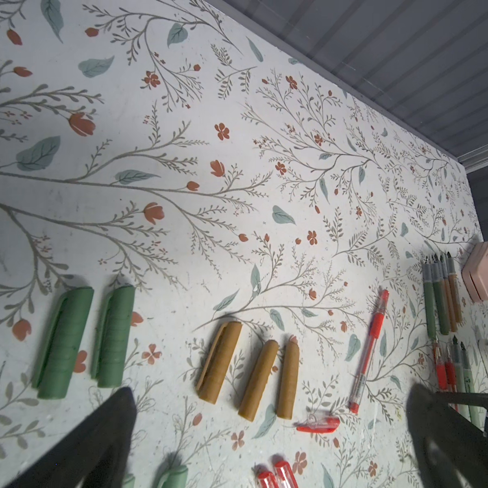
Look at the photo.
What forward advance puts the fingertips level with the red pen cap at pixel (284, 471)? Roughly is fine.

Something like 6 centimetres.

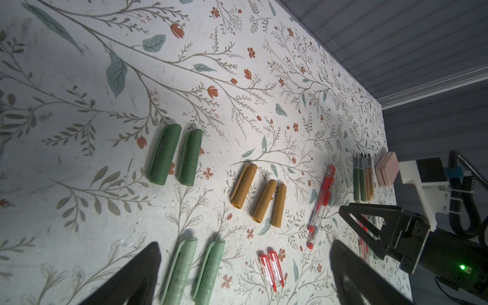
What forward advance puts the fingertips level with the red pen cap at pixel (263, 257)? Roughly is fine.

Something like 8 centimetres.

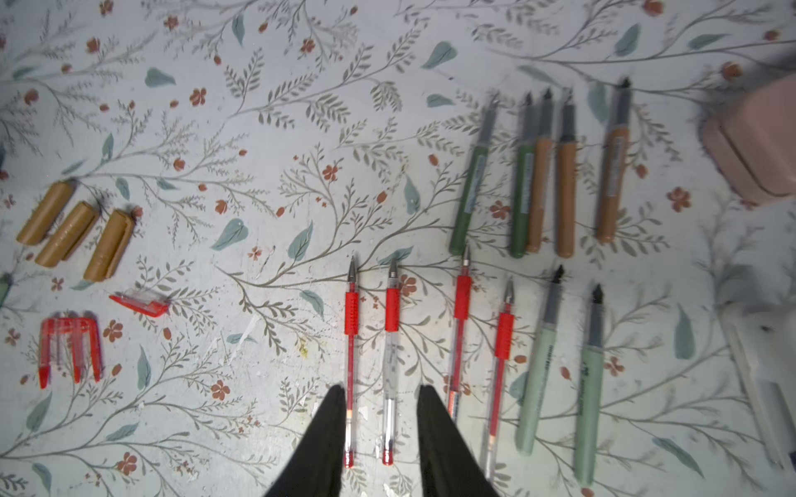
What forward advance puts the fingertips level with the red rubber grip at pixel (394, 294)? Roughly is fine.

Something like 11 centimetres.

